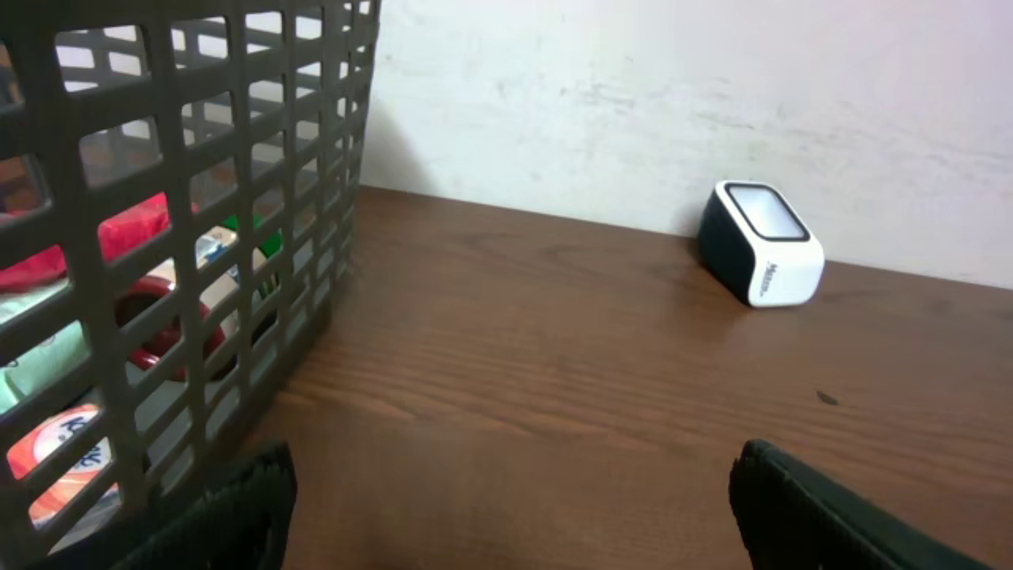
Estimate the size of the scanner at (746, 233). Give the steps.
True size ≈ 14.2 cm
Edges: (710, 197), (811, 299)
Size in the image = √((811 − 710)² + (299 − 197)²) = 144 px
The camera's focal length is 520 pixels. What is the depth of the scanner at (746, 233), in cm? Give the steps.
Depth = focal length × true size ÷ size in the image = 520 × 14.2 ÷ 144 = 51.3 cm
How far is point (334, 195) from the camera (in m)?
0.313
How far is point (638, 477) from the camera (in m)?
0.307
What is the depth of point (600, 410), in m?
0.349
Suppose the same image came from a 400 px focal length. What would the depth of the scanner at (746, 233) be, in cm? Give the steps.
Depth = focal length × true size ÷ size in the image = 400 × 14.2 ÷ 144 = 39.4 cm
